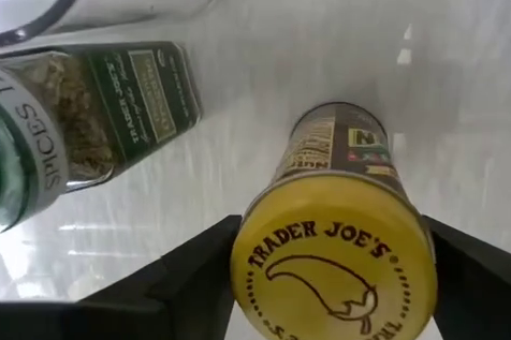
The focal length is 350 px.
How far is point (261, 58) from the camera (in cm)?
16.6
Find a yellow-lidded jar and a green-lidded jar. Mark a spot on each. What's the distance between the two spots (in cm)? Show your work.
Yellow-lidded jar: pixel (334, 271), depth ≈ 7.5 cm
Green-lidded jar: pixel (64, 111), depth ≈ 9.4 cm
Offset across the image ≈ 8.1 cm
Depth offset = 9.4 − 7.5 = 1.9 cm
Total distance = √(offset across the image² + depth offset²) = √(8.1² + 1.9²) = 8.3 cm
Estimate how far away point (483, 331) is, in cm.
7.1
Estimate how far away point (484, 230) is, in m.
0.18
